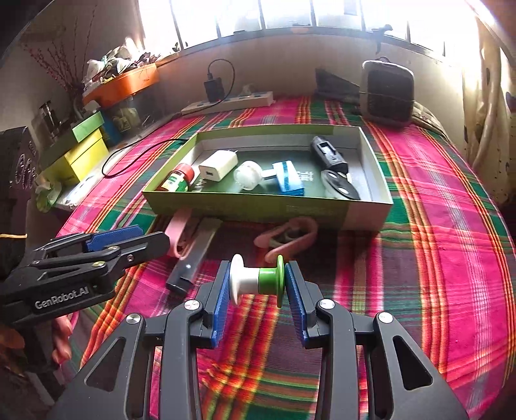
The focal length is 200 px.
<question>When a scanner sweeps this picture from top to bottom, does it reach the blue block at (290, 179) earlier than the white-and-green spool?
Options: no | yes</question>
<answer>yes</answer>
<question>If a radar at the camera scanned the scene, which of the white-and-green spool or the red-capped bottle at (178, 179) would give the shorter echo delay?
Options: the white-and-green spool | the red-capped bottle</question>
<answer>the white-and-green spool</answer>
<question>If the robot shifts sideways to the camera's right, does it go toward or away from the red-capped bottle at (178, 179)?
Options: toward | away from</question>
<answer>away from</answer>
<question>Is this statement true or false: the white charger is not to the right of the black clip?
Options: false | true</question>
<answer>true</answer>
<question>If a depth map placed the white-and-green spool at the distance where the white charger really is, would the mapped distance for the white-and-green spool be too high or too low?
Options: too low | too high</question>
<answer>too high</answer>
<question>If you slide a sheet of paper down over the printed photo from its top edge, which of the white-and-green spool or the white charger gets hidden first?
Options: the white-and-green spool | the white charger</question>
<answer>the white charger</answer>
